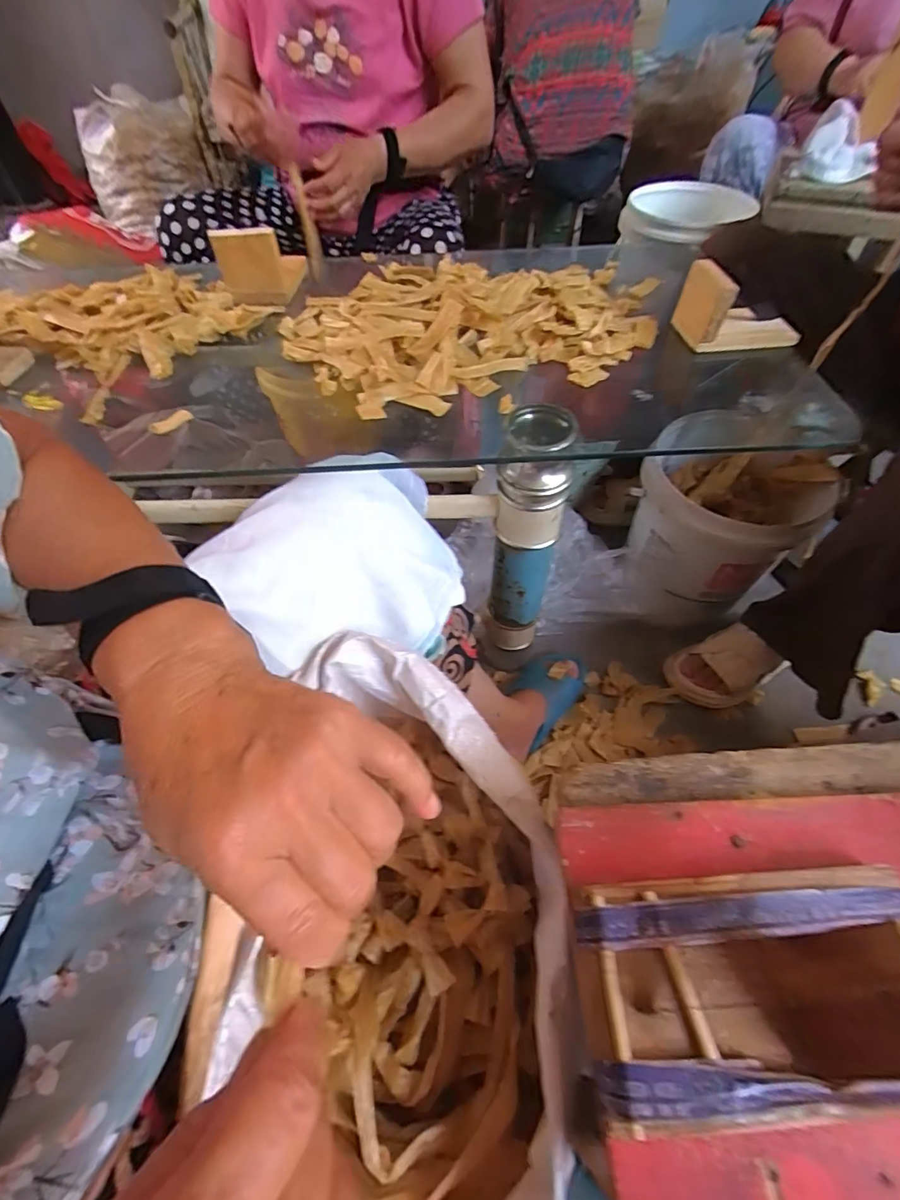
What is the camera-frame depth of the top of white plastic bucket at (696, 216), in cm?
116.0
